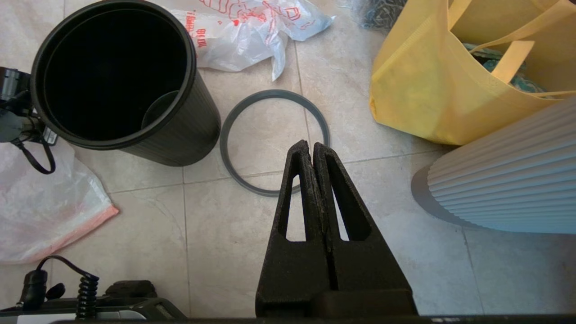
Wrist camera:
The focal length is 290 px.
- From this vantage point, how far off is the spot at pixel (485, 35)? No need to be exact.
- The depth is 48 centimeters.
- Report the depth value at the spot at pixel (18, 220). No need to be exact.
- Approximately 66 centimeters.
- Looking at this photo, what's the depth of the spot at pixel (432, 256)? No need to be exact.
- Around 63 centimeters.
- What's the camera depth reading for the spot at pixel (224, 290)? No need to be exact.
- It's roughly 62 centimeters from the lens.
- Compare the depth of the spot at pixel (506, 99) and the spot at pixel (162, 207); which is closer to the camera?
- Going with the spot at pixel (506, 99).
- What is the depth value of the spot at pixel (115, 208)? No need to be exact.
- I'd say 66 centimeters.
